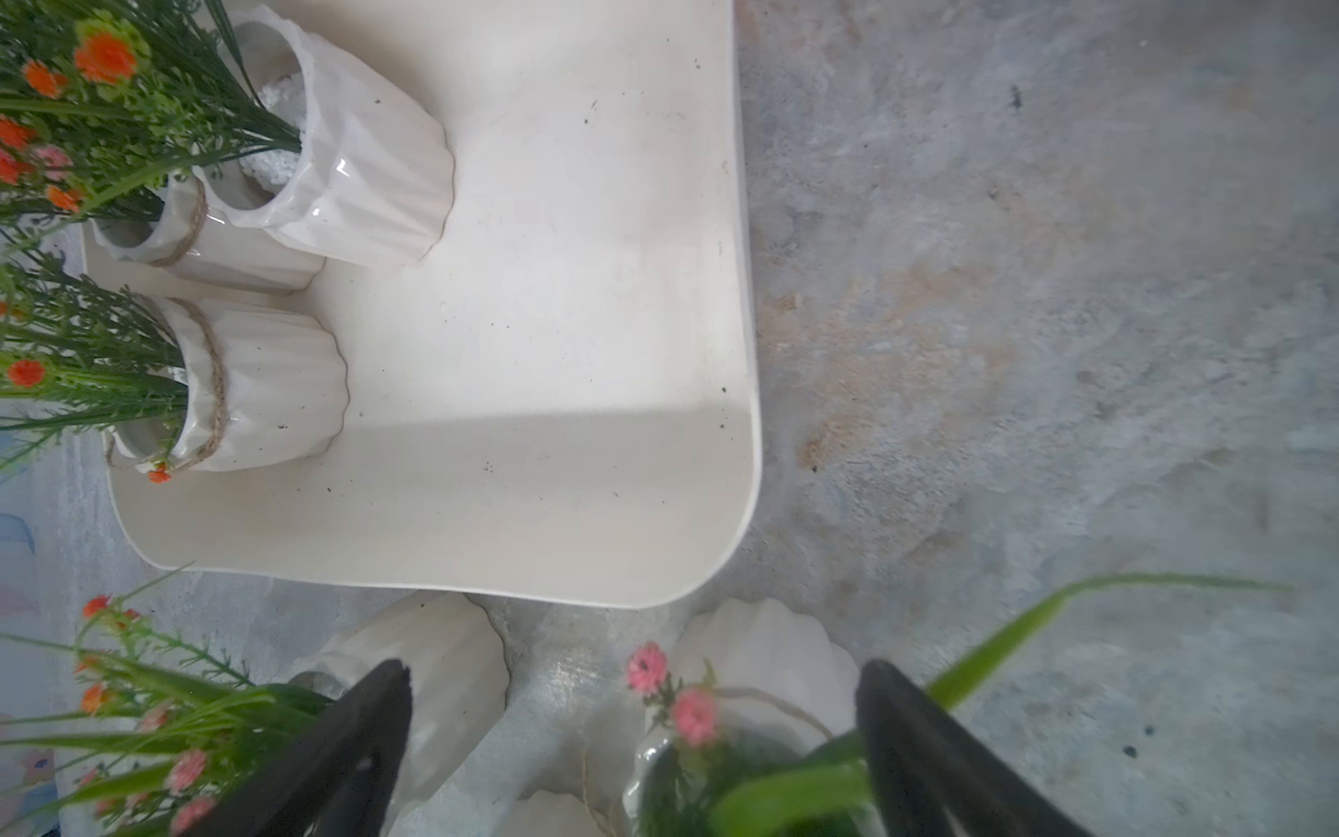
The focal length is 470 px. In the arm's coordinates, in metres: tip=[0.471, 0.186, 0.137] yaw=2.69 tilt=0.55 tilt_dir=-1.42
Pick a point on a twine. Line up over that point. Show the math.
Twine: at (220, 395)
Spot straight below the gripper: (701, 592)
Error right in the picture ≈ -0.241 m
Error up in the picture ≈ 0.059 m
Picture right, in the arm's axes = (cos(yaw), sin(yaw)) = (cos(2.69), sin(2.69)) = (-0.900, 0.436)
Picture up, in the arm's axes = (-sin(yaw), cos(yaw)) = (-0.436, -0.900)
Move = error right × picture right + error up × picture up = -0.241 × (-0.900, 0.436) + 0.059 × (-0.436, -0.900) = (0.191, -0.158) m
New position = tip + move = (0.471, 0.186) + (0.191, -0.158) = (0.662, 0.028) m
Length of the move = √(0.191² + (-0.158)²) = 0.248 m
Lined up to begin with (within 0.02 m)? 0.248 ≥ 0.02, so no
